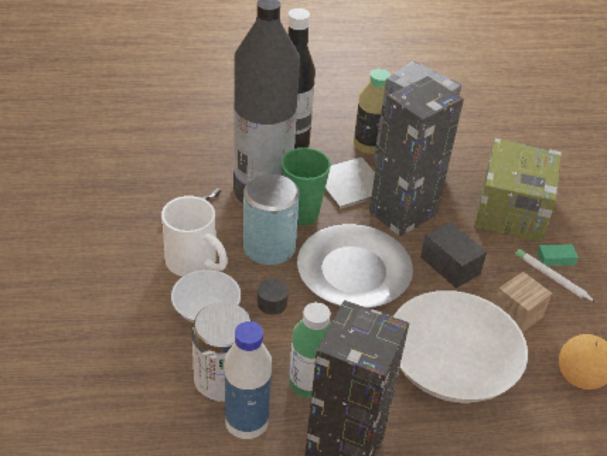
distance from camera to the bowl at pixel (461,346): 111.3 cm
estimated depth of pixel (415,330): 111.1 cm
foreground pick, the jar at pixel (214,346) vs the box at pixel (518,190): The jar
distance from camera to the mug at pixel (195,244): 113.7 cm
